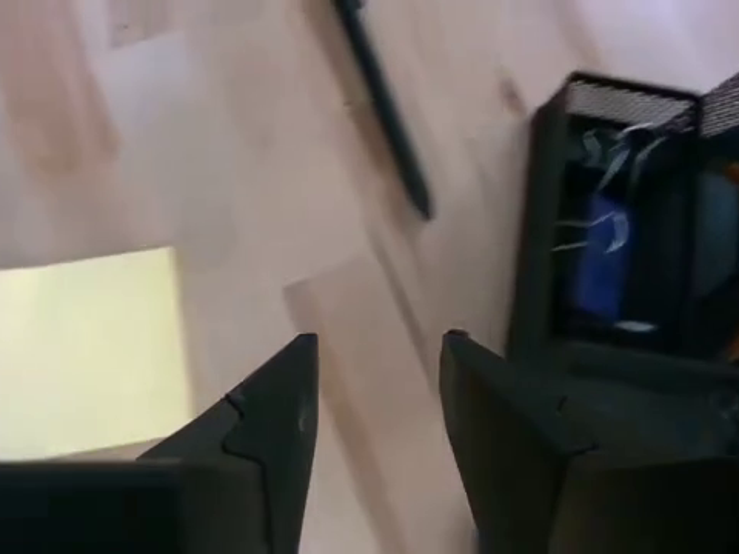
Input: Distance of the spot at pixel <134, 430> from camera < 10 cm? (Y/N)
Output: N
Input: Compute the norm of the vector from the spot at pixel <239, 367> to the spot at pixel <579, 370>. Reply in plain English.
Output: The distance is about 13.9 cm.
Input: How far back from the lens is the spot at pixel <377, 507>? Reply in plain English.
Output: That's 21.0 cm.
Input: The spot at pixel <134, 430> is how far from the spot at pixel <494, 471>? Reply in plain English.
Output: Best guess: 16.4 cm.
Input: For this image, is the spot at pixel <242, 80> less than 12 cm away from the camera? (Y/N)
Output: N
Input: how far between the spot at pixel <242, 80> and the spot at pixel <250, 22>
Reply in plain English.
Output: Close to 2.9 cm.
